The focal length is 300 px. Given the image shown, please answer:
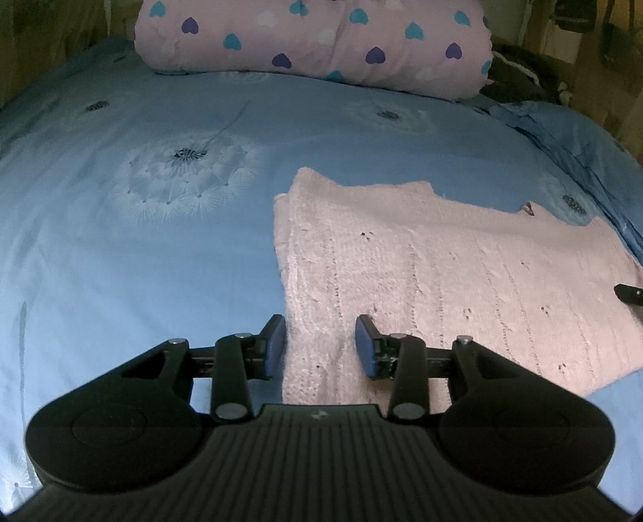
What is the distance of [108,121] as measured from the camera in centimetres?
37.4

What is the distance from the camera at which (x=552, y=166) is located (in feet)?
1.567

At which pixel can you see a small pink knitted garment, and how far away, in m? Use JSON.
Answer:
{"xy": [442, 273], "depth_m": 0.188}

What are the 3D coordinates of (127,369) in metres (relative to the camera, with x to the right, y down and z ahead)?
(-0.058, 0.035, 0.071)

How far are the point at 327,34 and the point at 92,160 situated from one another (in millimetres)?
486

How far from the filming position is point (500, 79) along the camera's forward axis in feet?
2.600

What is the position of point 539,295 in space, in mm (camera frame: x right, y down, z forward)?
(171, 34, 189)

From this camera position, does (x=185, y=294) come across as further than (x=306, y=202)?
No

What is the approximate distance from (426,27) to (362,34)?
0.143 m

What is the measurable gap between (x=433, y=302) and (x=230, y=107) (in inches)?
16.45

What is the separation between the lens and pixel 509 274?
0.658 ft

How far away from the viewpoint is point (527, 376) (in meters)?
0.063

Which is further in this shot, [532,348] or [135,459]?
[532,348]

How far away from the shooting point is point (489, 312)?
6.79 inches

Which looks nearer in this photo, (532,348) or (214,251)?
(532,348)

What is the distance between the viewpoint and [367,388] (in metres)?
0.135

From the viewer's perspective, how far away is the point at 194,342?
0.165 metres

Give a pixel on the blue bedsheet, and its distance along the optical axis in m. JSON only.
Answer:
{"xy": [141, 261], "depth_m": 0.200}

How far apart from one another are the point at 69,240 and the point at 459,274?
1.069 ft
